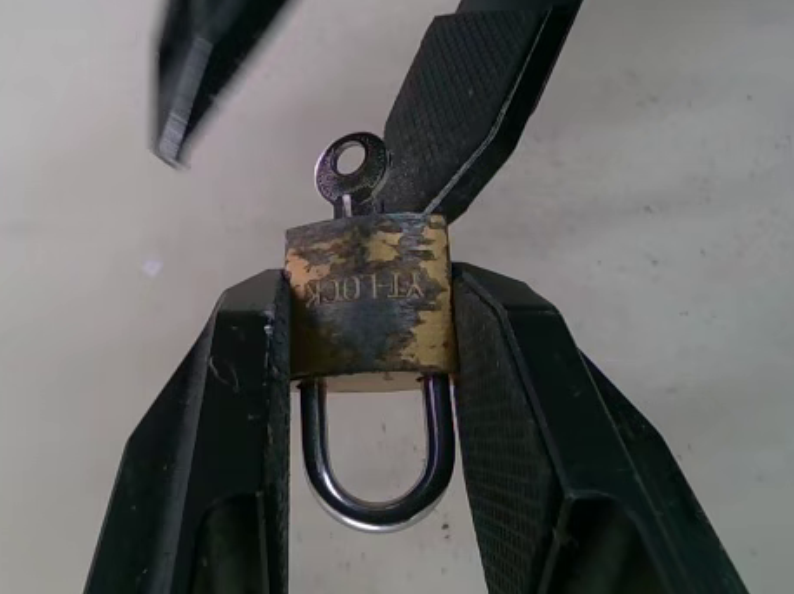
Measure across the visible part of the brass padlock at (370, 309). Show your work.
Actual span ~ 5.6 cm
Edges: (359, 134), (385, 531)
Span in the image = sqrt((385 - 359)**2 + (531 - 134)**2) = 398 px
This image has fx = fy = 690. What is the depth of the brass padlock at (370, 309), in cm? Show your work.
Distance = focal length * actual span / span in the image = 690 * 5.6 / 398 = 9.7 cm
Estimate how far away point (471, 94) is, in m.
0.109
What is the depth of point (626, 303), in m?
0.163
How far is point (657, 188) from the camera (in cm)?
17.8
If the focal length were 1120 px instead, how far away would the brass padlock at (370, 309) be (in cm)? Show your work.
Distance = focal length * actual span / span in the image = 1120 * 5.6 / 398 = 15.8 cm
